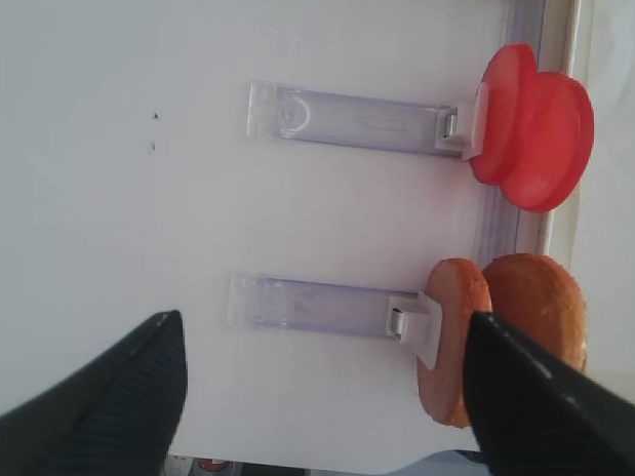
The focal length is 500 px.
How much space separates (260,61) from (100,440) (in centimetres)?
29.5

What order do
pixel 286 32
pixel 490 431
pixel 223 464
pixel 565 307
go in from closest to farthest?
pixel 490 431, pixel 565 307, pixel 286 32, pixel 223 464

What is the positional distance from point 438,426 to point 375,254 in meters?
0.126

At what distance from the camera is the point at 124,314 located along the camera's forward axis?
342 mm

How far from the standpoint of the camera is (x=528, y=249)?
339mm

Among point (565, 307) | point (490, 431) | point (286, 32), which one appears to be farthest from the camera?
point (286, 32)

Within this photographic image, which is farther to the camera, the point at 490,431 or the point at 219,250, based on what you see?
the point at 219,250

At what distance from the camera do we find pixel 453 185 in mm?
344

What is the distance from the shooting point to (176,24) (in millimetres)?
330

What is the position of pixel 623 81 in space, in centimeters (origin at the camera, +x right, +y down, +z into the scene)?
(20.9, -10.7, 34.1)

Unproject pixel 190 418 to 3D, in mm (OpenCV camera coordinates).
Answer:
(-86, 121, 349)

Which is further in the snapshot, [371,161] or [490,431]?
[371,161]

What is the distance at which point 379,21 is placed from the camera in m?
0.335

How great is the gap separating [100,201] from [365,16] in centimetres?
21.7

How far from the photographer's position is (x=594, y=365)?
0.356 meters

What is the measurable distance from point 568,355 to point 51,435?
0.247 m

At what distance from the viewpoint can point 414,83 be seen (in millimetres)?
338

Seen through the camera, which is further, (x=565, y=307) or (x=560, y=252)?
(x=560, y=252)

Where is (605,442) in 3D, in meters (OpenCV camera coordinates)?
(0.038, 0.027, 0.068)

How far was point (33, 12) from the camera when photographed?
327 mm

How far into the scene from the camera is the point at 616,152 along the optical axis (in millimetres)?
345

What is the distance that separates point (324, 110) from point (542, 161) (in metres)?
0.141

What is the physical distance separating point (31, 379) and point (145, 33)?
0.796 ft
